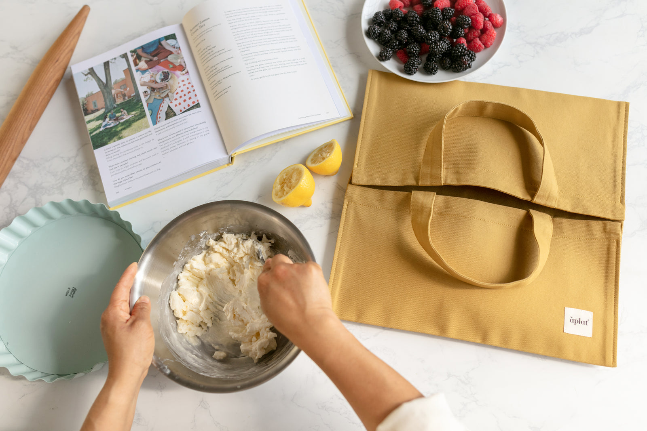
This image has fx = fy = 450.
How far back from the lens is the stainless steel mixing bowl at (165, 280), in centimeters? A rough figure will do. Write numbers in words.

sixty-one centimetres

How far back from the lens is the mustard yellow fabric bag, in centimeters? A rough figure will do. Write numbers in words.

sixty-four centimetres

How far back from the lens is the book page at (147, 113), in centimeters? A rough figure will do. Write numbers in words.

seventy-two centimetres

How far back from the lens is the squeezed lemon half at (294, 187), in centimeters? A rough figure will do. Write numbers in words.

sixty-four centimetres

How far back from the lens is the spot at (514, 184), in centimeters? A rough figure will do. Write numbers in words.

sixty-five centimetres

